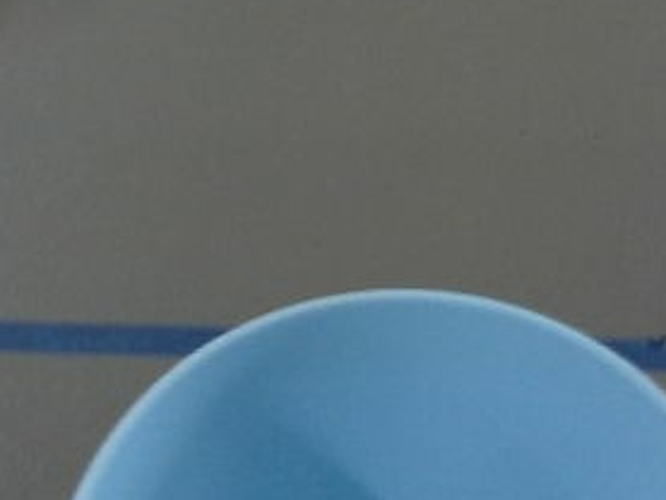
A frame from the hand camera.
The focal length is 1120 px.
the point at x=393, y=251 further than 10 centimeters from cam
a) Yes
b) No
a
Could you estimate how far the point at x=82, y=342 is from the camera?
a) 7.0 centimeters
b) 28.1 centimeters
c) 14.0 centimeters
b
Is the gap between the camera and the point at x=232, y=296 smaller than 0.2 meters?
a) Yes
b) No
b
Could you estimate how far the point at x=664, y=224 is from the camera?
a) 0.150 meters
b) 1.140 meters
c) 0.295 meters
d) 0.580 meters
c
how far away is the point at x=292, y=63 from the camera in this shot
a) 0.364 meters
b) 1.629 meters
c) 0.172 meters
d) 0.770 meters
a
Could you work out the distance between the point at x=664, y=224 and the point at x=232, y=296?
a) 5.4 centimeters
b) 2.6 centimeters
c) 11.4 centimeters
c
